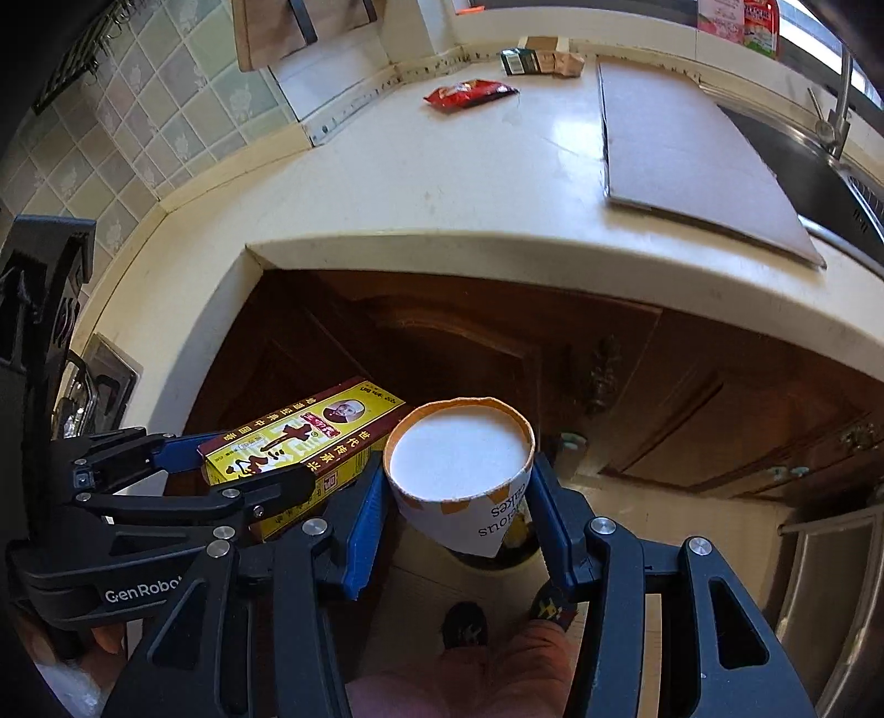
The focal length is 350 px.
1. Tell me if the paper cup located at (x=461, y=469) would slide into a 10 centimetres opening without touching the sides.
yes
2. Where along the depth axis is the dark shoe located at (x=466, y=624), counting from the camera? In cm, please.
It's about 73 centimetres away.
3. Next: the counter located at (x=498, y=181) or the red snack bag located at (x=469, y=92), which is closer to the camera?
The closer one is the counter.
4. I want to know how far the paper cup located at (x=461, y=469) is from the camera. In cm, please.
Approximately 11 centimetres.
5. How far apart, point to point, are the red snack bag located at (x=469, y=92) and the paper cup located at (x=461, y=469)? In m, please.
About 0.43 metres.
